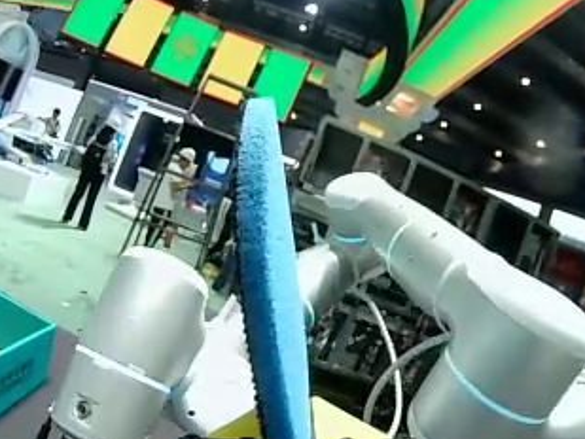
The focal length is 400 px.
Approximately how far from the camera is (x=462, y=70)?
18.358 feet

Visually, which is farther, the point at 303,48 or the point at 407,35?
the point at 303,48

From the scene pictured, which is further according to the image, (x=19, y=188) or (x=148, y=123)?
(x=148, y=123)

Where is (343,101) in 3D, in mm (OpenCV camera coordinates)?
(876, -2097, 6828)

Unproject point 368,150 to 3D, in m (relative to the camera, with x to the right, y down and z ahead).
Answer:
(0.436, -0.406, 2.286)

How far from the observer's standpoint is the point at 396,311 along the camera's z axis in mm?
2360

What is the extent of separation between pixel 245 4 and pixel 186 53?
4.993 feet

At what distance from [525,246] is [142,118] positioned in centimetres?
642.5

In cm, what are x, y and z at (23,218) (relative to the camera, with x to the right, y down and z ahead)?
(-334.7, -8.6, 418.1)

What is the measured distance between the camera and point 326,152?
7.555 ft

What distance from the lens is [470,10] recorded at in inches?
172.29

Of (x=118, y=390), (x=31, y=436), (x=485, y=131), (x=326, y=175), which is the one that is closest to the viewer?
(x=118, y=390)

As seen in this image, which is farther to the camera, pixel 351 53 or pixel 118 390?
pixel 351 53

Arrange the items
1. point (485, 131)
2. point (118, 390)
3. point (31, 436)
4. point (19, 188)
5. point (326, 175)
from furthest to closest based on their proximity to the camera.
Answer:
point (485, 131) → point (19, 188) → point (326, 175) → point (31, 436) → point (118, 390)

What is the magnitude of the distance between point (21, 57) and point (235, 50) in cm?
378.5

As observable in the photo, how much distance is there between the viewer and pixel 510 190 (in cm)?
657.1

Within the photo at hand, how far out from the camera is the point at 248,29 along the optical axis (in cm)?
711.5

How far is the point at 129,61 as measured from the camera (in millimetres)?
6595

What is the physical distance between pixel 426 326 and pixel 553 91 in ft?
18.027

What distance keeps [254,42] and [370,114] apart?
249.8 centimetres

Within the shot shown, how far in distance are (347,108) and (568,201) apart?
444.8cm

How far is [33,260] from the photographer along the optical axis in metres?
3.205

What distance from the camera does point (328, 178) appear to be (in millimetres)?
2329
